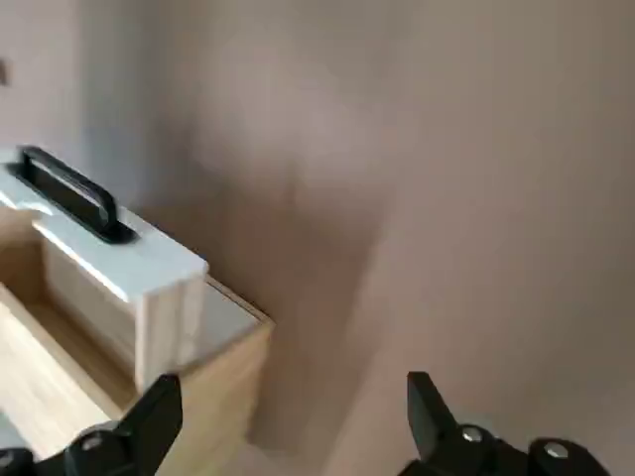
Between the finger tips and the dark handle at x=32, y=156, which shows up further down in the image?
The finger tips.
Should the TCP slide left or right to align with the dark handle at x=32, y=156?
Left.
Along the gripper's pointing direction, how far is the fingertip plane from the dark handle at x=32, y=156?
26.0cm.
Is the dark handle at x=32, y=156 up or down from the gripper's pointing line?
Up.
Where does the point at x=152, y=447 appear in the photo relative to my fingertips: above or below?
Below.
